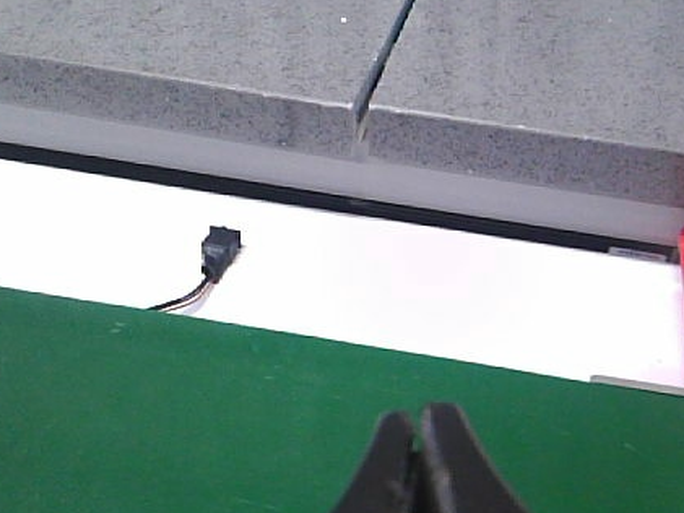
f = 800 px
[INFO] fingertip-to-small black plug lateral offset: 5.1 inches to the left
[INFO] forward reach from the fingertips to the small black plug: 15.1 inches
